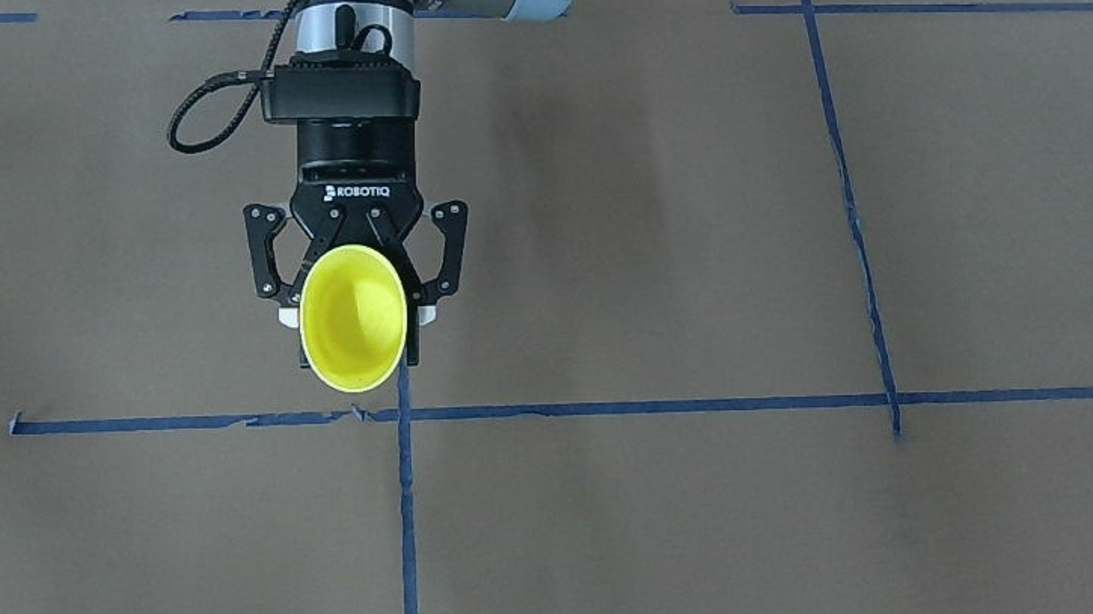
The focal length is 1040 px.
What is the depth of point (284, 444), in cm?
82.0
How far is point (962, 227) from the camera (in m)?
0.93
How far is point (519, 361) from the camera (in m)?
0.85
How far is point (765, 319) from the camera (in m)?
0.88
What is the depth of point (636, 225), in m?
0.92
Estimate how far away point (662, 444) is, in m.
0.84
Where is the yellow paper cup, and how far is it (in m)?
(352, 319), 0.633 m
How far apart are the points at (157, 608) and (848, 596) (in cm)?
51.5
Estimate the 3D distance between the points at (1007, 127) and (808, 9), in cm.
21.5
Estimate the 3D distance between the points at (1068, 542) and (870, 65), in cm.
46.0
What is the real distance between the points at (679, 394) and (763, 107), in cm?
30.2
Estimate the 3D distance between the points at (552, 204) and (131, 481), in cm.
41.8
